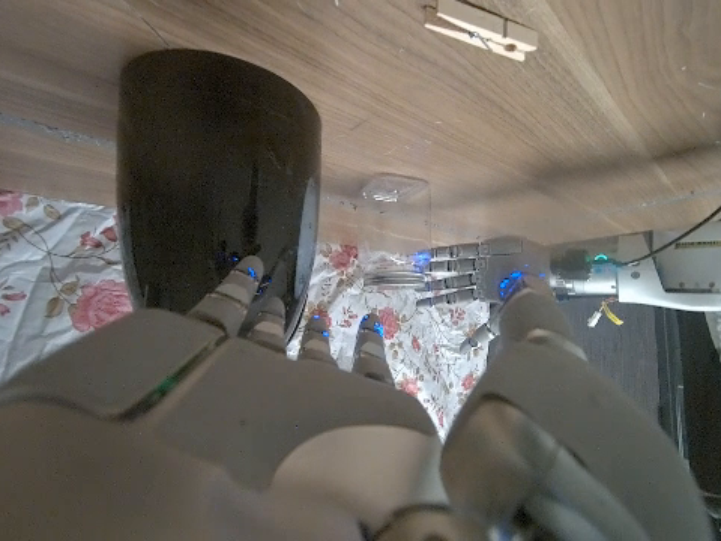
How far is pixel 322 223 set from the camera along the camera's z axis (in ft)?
2.087

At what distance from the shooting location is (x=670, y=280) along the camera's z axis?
0.331m

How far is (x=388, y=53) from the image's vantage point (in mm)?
225

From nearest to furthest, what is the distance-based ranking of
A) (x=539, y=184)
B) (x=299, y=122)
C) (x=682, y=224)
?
1. (x=299, y=122)
2. (x=539, y=184)
3. (x=682, y=224)

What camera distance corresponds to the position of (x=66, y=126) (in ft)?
1.057

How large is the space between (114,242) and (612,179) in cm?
73.8

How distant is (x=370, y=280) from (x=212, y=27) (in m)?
0.279

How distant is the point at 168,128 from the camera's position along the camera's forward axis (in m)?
0.229

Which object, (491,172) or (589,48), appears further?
(491,172)

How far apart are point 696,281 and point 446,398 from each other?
0.747 metres

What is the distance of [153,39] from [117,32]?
0.062 feet

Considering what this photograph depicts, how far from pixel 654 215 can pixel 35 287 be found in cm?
99.3

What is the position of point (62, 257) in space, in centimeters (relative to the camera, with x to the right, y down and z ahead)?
(-44.7, -1.7, 52.7)

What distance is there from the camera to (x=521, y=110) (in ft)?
0.923

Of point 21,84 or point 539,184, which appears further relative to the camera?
point 539,184

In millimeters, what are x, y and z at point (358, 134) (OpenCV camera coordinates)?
(-1, -120, 324)

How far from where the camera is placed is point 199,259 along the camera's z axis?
9.12 inches

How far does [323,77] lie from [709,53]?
0.261 m

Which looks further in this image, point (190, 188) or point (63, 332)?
point (63, 332)

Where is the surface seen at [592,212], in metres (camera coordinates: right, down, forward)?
(0.396, -0.091, 0.552)

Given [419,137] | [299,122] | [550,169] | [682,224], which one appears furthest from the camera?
[682,224]

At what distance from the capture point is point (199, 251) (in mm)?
232

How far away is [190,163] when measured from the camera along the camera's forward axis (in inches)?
9.03
